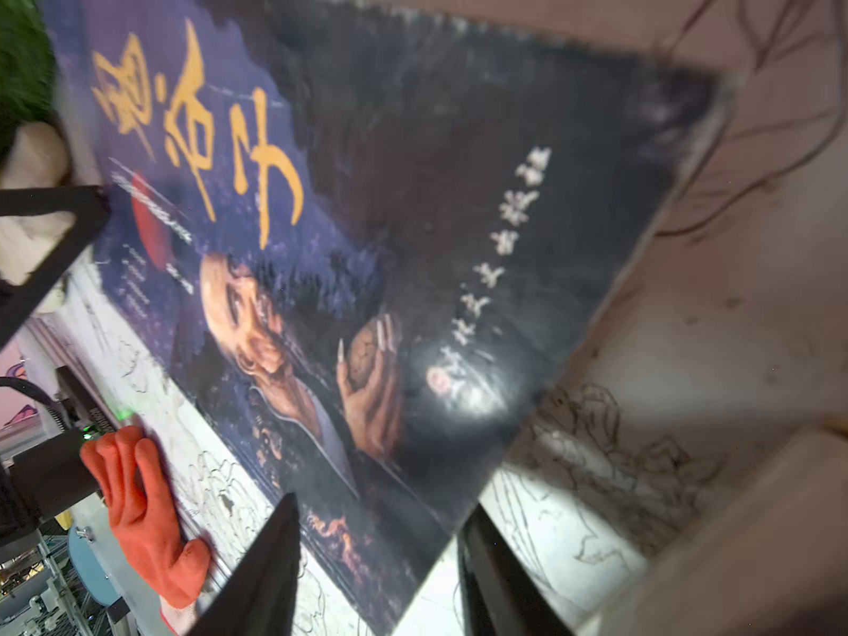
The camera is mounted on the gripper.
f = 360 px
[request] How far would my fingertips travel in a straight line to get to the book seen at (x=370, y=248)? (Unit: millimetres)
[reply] Looks like 66 millimetres.
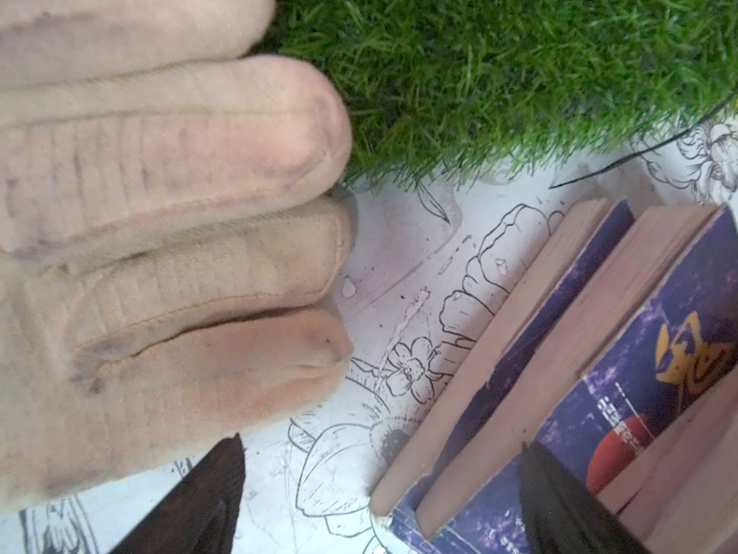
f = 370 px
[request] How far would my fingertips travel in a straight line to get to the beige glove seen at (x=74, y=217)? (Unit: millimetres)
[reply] Looks like 91 millimetres.
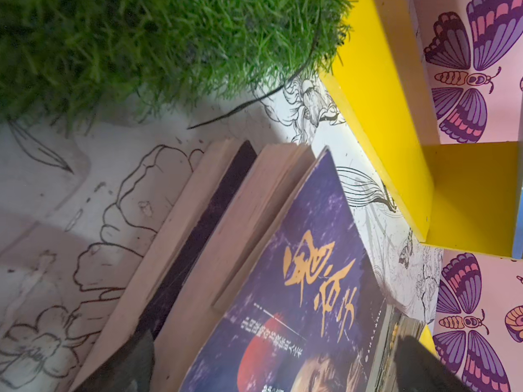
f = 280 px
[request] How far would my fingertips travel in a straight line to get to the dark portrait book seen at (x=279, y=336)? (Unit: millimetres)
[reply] Looks like 51 millimetres.
